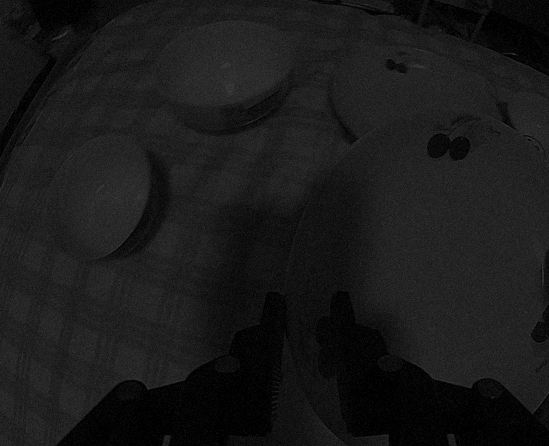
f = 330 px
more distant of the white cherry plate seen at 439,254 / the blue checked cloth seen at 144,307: the blue checked cloth
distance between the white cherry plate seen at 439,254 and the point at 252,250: 154mm
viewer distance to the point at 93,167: 266mm
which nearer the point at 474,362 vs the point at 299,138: the point at 474,362
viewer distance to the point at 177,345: 247mm
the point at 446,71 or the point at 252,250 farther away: the point at 446,71
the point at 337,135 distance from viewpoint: 301mm
